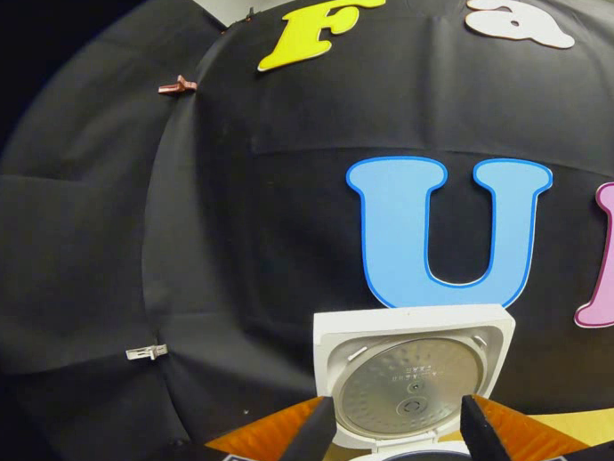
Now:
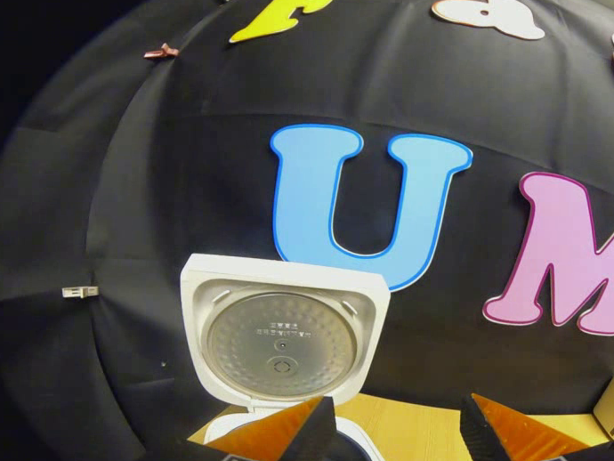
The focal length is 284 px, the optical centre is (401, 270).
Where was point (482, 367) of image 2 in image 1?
[576, 372]
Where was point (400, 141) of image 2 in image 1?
[484, 167]
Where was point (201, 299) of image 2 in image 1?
[333, 359]
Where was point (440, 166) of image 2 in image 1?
[526, 189]
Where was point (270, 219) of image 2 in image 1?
[359, 259]
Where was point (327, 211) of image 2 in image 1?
[421, 245]
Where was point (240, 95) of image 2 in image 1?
[293, 130]
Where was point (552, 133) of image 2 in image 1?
[612, 143]
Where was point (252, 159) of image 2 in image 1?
[326, 198]
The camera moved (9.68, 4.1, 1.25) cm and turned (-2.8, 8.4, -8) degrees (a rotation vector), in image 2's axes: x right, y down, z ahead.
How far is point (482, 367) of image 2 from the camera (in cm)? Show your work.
In image 1: (576, 372)
Lens distortion: too large to triangulate
Depth by eye: about 53.9 cm
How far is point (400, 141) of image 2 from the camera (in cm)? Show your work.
In image 1: (484, 167)
Lens distortion: too large to triangulate
Depth by eye: about 41.5 cm
